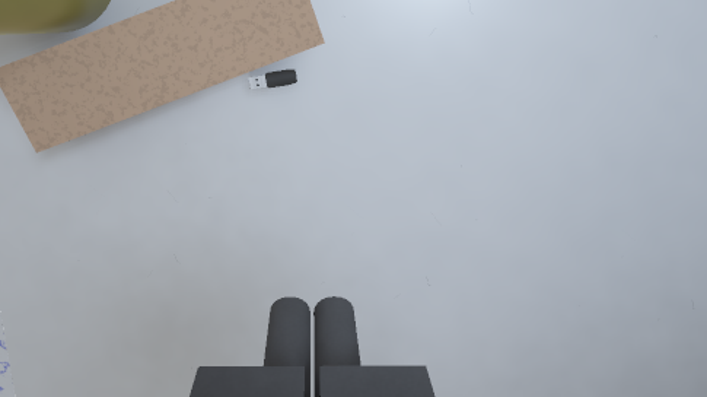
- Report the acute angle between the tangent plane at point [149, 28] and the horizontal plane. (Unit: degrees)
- Approx. 10 deg.
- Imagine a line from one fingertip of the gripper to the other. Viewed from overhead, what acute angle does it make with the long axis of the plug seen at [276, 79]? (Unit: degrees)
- Approx. 9 deg.
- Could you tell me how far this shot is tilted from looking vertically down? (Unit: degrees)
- Approx. 20 deg.
